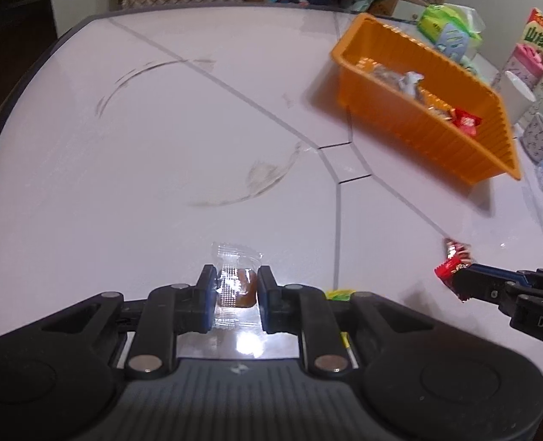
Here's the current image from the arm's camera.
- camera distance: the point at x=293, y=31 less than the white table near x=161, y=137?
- no
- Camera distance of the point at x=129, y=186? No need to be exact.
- 26 centimeters
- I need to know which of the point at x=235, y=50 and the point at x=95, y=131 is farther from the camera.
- the point at x=235, y=50
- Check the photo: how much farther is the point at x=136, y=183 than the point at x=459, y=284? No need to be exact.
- 5 centimeters
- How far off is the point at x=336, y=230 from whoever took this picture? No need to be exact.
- 28 centimeters
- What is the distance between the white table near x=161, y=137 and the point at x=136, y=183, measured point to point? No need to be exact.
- 6 centimeters
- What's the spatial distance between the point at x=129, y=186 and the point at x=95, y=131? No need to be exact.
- 8 centimeters
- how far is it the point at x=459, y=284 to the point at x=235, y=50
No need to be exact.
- 39 centimeters
